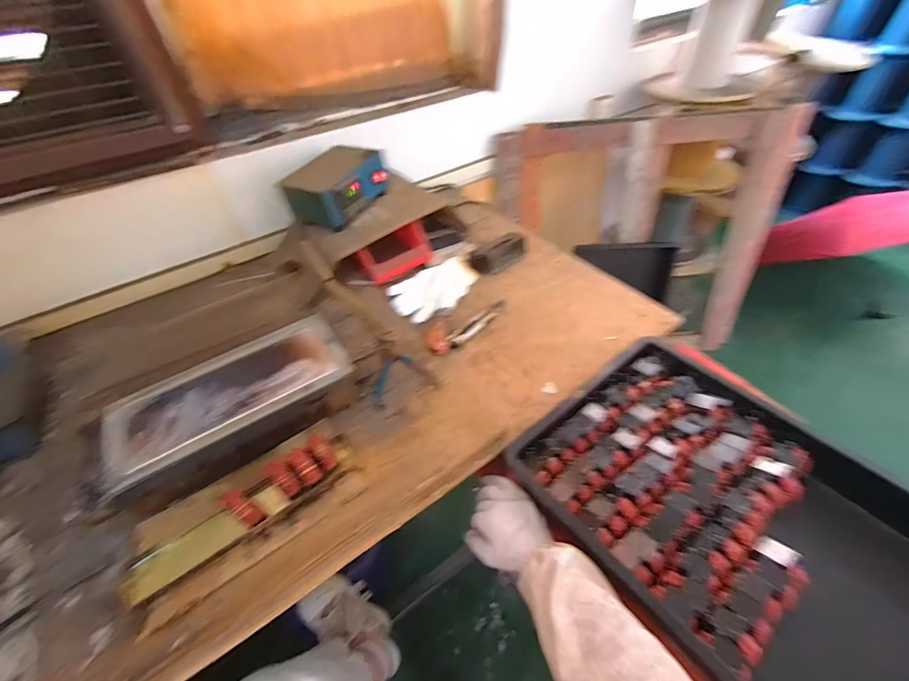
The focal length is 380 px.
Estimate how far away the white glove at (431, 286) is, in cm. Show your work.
Edge pixels: (394, 309), (476, 271)
Actual size parallel to the image plane ≈ 20.9 cm
Size in pixels = √((476 - 394)² + (309 - 271)²) = 90 px
Depth = focal length × actual size / size in pixels = 380 × 20.9 / 90 = 88.2 cm
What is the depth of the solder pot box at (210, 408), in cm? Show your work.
Edge pixels: (100, 462), (346, 351)
Actual size parallel to the image plane ≈ 43.3 cm
Size in pixels = √((346 - 100)² + (462 - 351)²) = 270 px
Depth = focal length × actual size / size in pixels = 380 × 43.3 / 270 = 60.9 cm
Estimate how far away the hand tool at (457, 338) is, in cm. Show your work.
Edge pixels: (426, 344), (505, 304)
Actual size parallel to the image plane ≈ 18.3 cm
Size in pixels = √((505 - 426)² + (344 - 304)²) = 89 px
Depth = focal length × actual size / size in pixels = 380 × 18.3 / 89 = 78.1 cm
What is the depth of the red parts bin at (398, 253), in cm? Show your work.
Edge pixels: (362, 271), (428, 238)
Actual size parallel to the image plane ≈ 17.3 cm
Size in pixels = √((428 - 362)² + (271 - 238)²) = 74 px
Depth = focal length × actual size / size in pixels = 380 × 17.3 / 74 = 88.8 cm
